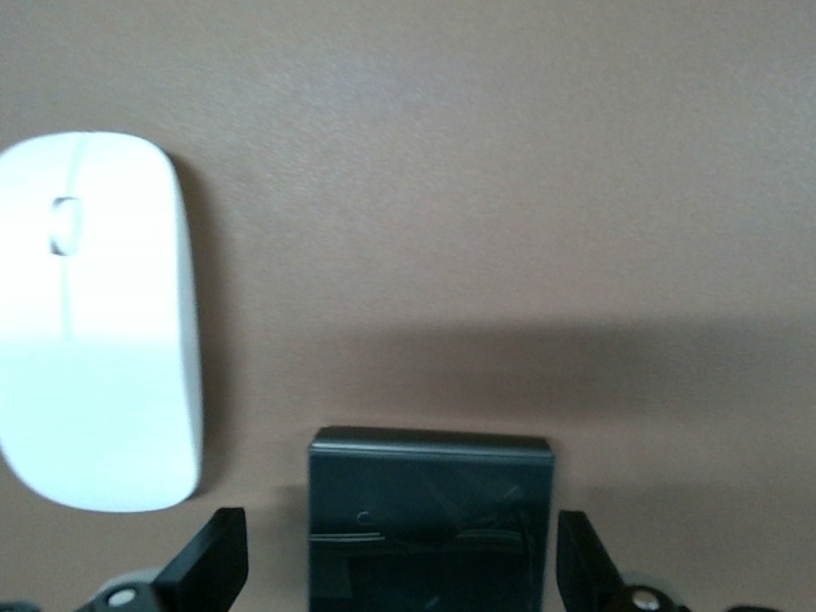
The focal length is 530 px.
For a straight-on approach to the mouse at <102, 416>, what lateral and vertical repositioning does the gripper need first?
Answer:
8.7 centimeters left and 3.6 centimeters up
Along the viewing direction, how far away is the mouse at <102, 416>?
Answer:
approx. 15.1 centimeters
